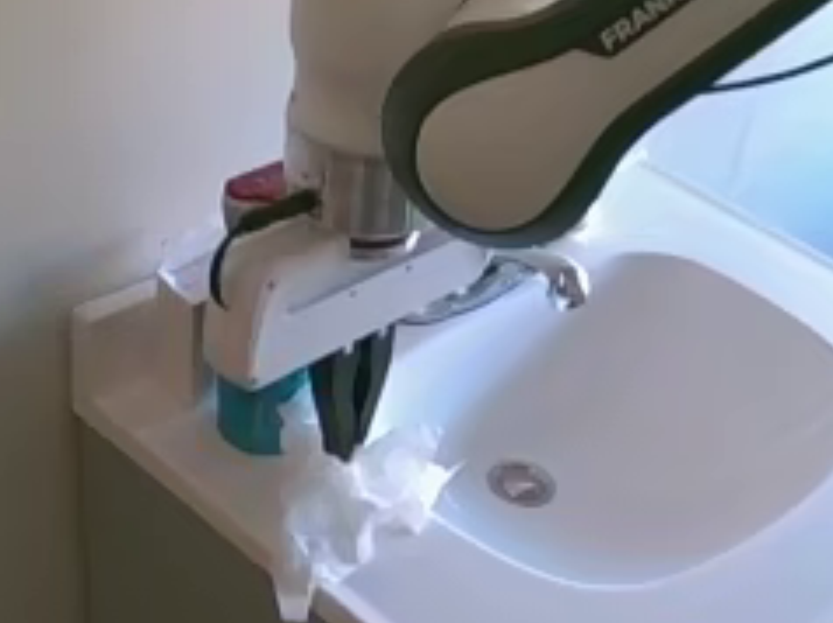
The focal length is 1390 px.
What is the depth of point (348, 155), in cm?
69.6
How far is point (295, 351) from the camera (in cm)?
75.0
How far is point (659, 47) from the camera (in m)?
0.549
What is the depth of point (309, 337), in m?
0.753
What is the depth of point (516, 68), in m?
0.562
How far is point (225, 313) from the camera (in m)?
0.717
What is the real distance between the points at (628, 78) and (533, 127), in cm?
4.2
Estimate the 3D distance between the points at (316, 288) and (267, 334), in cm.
3.8
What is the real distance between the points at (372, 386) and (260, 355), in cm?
11.8
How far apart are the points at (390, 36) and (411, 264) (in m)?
0.159
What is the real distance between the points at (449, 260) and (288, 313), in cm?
12.6
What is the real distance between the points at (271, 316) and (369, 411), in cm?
13.9
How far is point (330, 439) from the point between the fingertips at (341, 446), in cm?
1.5
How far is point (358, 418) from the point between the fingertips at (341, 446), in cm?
3.0
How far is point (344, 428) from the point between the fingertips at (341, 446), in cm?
3.1
